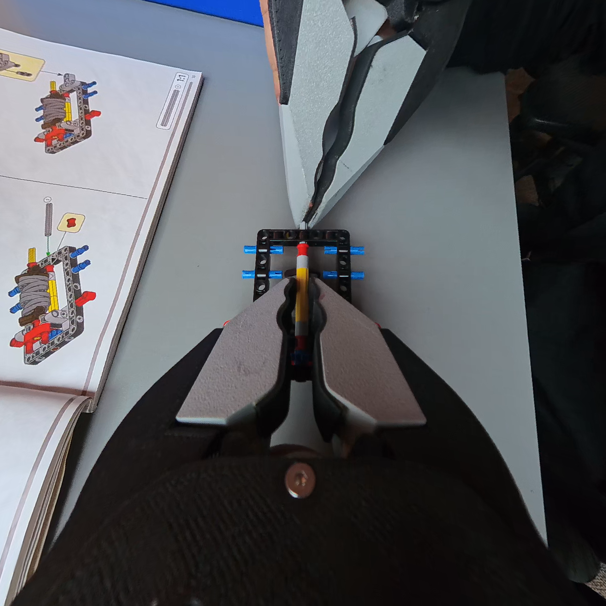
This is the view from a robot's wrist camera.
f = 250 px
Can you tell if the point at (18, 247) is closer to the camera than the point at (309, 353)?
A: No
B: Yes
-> A
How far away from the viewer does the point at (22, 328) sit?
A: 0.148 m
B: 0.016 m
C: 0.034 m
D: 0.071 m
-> A
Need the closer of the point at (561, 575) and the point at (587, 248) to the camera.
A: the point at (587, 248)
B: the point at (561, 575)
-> B
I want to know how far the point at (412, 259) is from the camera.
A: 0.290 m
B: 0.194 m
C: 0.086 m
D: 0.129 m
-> B
